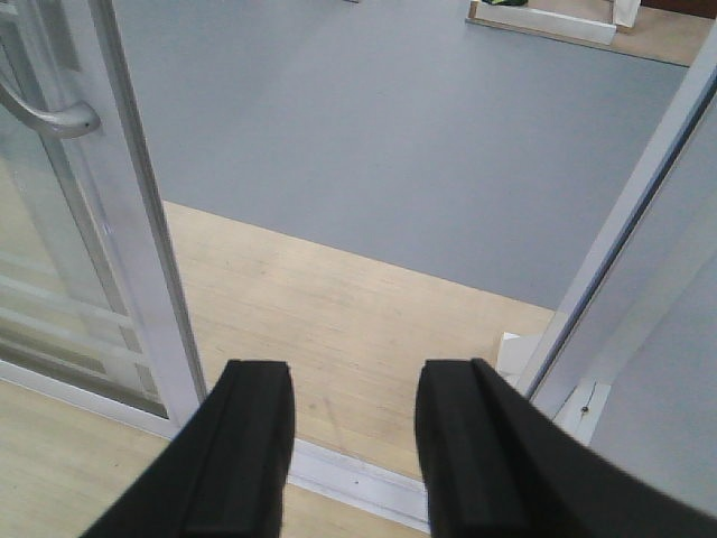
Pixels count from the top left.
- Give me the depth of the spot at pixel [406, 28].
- around 242.3 centimetres
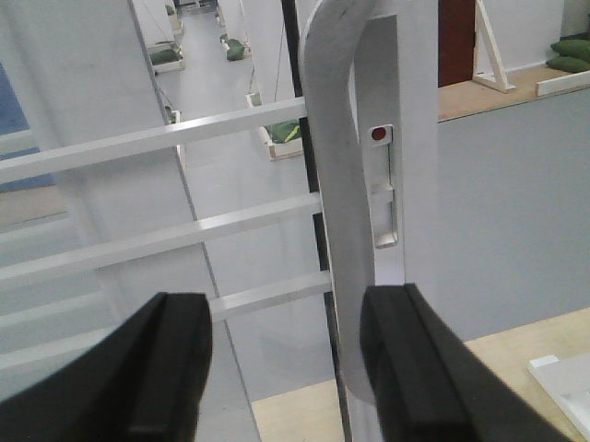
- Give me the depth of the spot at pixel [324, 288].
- around 35.1 centimetres
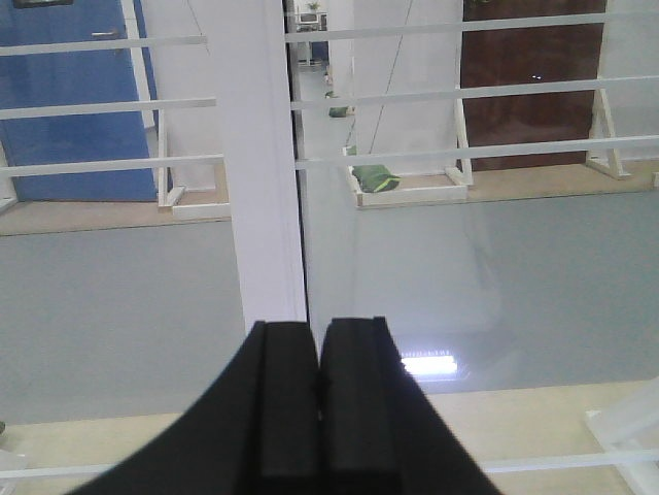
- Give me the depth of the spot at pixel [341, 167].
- around 57.1 centimetres
